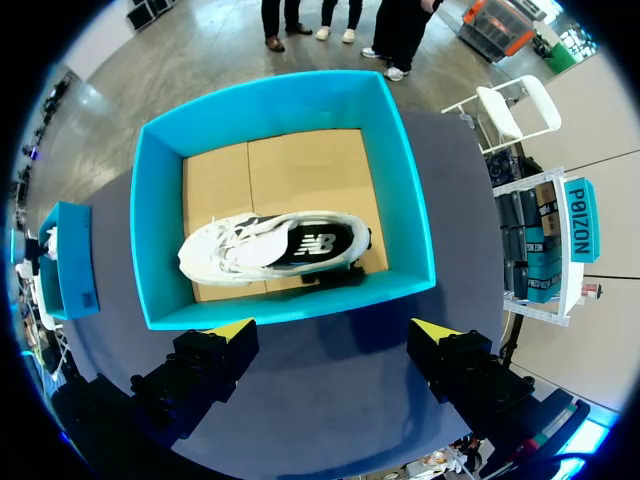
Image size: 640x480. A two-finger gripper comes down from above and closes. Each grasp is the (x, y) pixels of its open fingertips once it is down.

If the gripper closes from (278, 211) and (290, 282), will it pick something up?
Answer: Yes

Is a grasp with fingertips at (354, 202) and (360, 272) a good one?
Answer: No

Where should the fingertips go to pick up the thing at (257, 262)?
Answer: [[273, 212], [282, 284]]

